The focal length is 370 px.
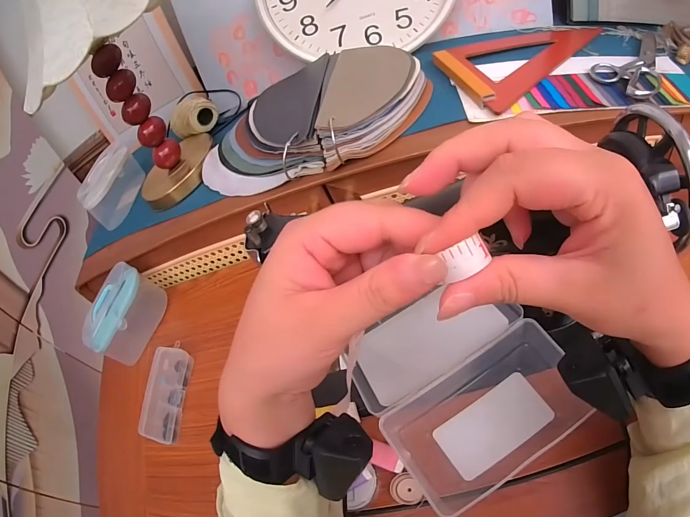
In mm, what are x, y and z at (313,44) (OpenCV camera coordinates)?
(-74, -354, 553)

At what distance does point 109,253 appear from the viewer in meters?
0.56

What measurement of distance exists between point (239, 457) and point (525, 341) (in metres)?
0.29

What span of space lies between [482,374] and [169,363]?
0.41m

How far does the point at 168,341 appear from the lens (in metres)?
0.52

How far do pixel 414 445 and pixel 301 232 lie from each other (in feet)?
0.85

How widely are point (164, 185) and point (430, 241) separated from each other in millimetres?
530

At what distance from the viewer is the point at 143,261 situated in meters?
0.52

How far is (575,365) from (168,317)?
0.55 m

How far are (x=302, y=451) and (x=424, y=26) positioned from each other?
60.0 centimetres

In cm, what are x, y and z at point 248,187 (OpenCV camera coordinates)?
(-13.0, -9.2, 47.5)

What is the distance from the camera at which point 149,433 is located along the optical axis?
1.372ft

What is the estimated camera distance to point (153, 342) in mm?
532

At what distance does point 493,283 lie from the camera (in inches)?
5.19

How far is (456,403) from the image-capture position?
334 mm

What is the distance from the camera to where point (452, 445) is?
0.31 meters

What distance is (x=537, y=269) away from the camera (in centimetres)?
12.7

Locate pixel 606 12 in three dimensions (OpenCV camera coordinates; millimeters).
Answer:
(442, -486, 458)
